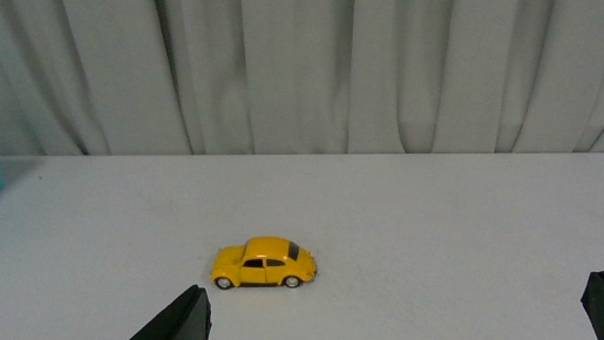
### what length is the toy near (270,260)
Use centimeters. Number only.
9.3

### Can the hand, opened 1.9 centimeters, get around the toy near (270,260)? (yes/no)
no

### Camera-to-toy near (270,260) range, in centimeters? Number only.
41.6

